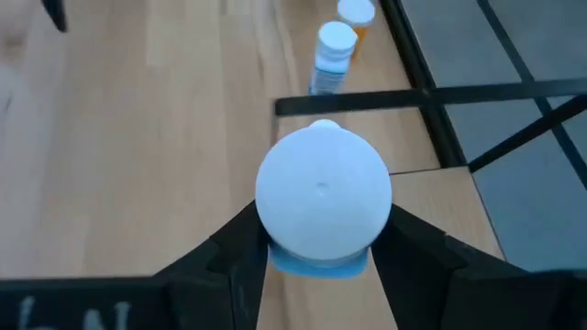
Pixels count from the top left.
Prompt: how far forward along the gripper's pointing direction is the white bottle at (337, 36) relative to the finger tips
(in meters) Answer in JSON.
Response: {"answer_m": 0.231}

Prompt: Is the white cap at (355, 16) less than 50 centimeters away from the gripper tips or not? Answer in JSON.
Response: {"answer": true}

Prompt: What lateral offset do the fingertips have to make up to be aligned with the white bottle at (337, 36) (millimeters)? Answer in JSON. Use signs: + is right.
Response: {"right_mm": 34}

